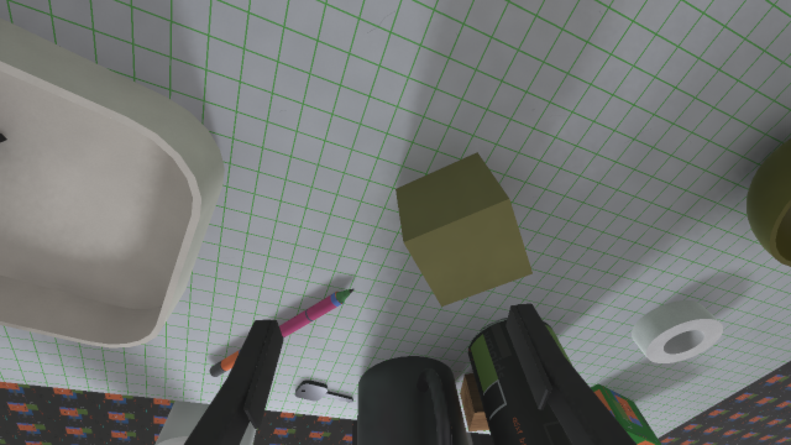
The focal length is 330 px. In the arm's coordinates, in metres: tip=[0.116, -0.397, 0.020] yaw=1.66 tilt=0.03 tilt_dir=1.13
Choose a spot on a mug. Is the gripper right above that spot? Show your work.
Mug: pixel (408, 404)
Going straight down, the gripper lands at: (384, 204)
Gap right in the picture ≈ 0.008 m
Gap up in the picture ≈ -0.157 m
Picture right, in the arm's axes = (cos(yaw), sin(yaw)) = (cos(1.66), sin(1.66)) = (-0.089, 0.996)
Picture up, in the arm's axes = (-sin(yaw), cos(yaw)) = (-0.996, -0.089)
Move = gap right · picture right + gap up · picture up = 0.008 · (-0.089, 0.996) + (-0.157) · (-0.996, -0.089) = (0.156, 0.022) m
Goal = tip + move = (0.116, -0.397) + (0.156, 0.022) = (0.272, -0.375) m
Distance to move = √(0.156² + 0.022²) = 0.158 m
Lined up (within 0.02 m)? 0.158 ≥ 0.02, so no
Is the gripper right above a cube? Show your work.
Cube: pixel (461, 230)
Going straight down, the gripper lands at: (384, 204)
Gap right in the picture ≈ 0.033 m
Gap up in the picture ≈ 0.014 m (measured in the arm's xy plane; from this camera angle, the point appears below the landing spot)
Picture right, in the arm's axes = (cos(yaw), sin(yaw)) = (cos(1.66), sin(1.66)) = (-0.089, 0.996)
Picture up, in the arm's axes = (-sin(yaw), cos(yaw)) = (-0.996, -0.089)
Move = gap right · picture right + gap up · picture up = 0.033 · (-0.089, 0.996) + 0.014 · (-0.996, -0.089) = (-0.017, 0.032) m
Goal = tip + move = (0.116, -0.397) + (-0.017, 0.032) = (0.099, -0.365) m
Distance to move = √((-0.017)² + 0.032²) = 0.036 m
Lined up (within 0.02 m)? 0.036 ≥ 0.02, so no
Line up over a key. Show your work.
Key: pixel (318, 392)
Going straight down, the gripper lands at: (384, 204)
Gap right in the picture ≈ -0.073 m
Gap up in the picture ≈ -0.196 m
Picture right, in the arm's axes = (cos(yaw), sin(yaw)) = (cos(1.66), sin(1.66)) = (-0.089, 0.996)
Picture up, in the arm's axes = (-sin(yaw), cos(yaw)) = (-0.996, -0.089)
Move = gap right · picture right + gap up · picture up = -0.073 · (-0.089, 0.996) + (-0.196) · (-0.996, -0.089) = (0.202, -0.055) m
Goal = tip + move = (0.116, -0.397) + (0.202, -0.055) = (0.318, -0.452) m
Distance to move = √(0.202² + (-0.055)²) = 0.209 m
Already lined up (within 0.02 m)? 0.209 ≥ 0.02, so no
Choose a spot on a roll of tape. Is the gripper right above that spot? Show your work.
Roll of tape: pixel (675, 323)
Going straight down, the gripper lands at: (384, 204)
Gap right in the picture ≈ 0.222 m
Gap up in the picture ≈ -0.118 m
Picture right, in the arm's axes = (cos(yaw), sin(yaw)) = (cos(1.66), sin(1.66)) = (-0.089, 0.996)
Picture up, in the arm's axes = (-sin(yaw), cos(yaw)) = (-0.996, -0.089)
Move = gap right · picture right + gap up · picture up = 0.222 · (-0.089, 0.996) + (-0.118) · (-0.996, -0.089) = (0.098, 0.232) m
Goal = tip + move = (0.116, -0.397) + (0.098, 0.232) = (0.214, -0.165) m
Distance to move = √(0.098² + 0.232²) = 0.252 m
Lined up (within 0.02 m)? 0.252 ≥ 0.02, so no
